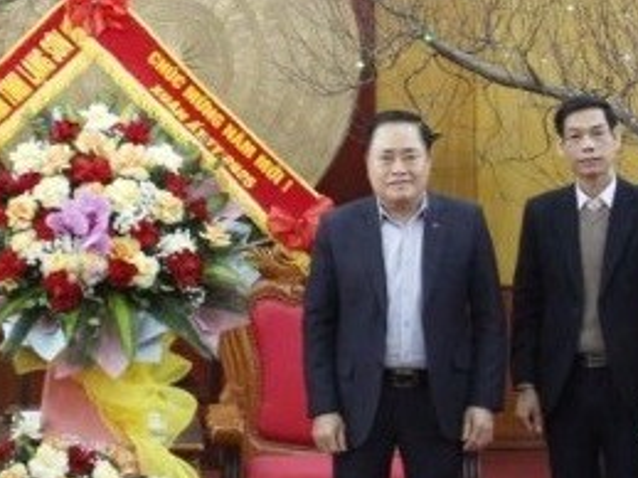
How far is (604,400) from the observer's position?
439 cm

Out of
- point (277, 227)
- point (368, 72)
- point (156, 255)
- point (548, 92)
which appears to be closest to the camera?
point (156, 255)

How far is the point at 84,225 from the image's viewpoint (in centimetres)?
416

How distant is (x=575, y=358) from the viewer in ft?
14.4

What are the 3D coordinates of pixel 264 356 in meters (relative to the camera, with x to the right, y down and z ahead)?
(-0.18, 0.37, 5.72)

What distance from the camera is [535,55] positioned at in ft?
27.5

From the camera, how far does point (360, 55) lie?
8.01 m

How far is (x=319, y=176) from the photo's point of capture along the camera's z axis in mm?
8679

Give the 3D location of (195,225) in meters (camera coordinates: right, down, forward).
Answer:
(-0.30, -0.03, 4.36)

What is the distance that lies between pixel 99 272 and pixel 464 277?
874mm

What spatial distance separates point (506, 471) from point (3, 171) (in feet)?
14.4

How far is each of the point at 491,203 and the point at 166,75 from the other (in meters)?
3.94

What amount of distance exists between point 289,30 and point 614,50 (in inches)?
78.8

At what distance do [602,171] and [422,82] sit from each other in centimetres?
435

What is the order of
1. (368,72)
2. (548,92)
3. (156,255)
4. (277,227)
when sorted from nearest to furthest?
(156,255), (277,227), (548,92), (368,72)

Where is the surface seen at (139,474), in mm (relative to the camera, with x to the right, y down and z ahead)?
(-441, 577, 4359)

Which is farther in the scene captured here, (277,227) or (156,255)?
(277,227)

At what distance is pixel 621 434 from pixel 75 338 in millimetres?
1331

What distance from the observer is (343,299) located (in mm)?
4314

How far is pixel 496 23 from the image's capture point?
25.4 feet

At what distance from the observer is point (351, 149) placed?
8.72 m

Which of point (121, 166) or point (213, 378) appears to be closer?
point (121, 166)
